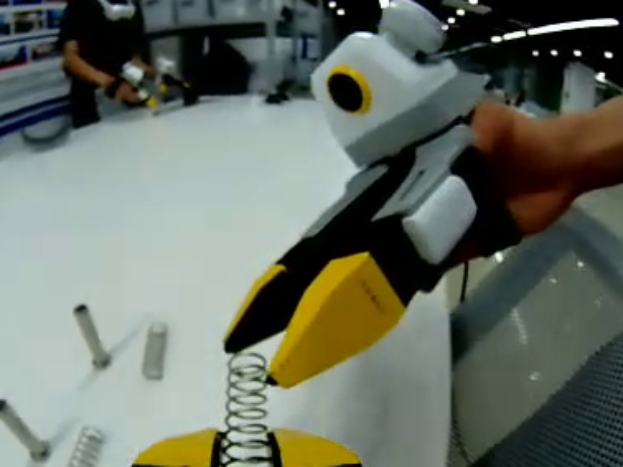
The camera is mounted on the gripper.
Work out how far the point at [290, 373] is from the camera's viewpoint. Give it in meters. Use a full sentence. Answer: The point at [290, 373] appears at a camera distance of 0.113 meters.
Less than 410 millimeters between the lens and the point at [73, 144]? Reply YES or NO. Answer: NO.
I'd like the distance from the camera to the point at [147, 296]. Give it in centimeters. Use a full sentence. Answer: Measured from the camera, the point at [147, 296] is 30.0 centimeters away.
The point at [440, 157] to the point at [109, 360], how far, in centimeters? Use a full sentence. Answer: As the crow flies, the point at [440, 157] to the point at [109, 360] is 26.3 centimeters.
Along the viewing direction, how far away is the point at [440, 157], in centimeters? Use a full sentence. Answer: The point at [440, 157] sits 14.0 centimeters from the camera.
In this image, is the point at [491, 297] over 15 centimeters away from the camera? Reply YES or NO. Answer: YES.
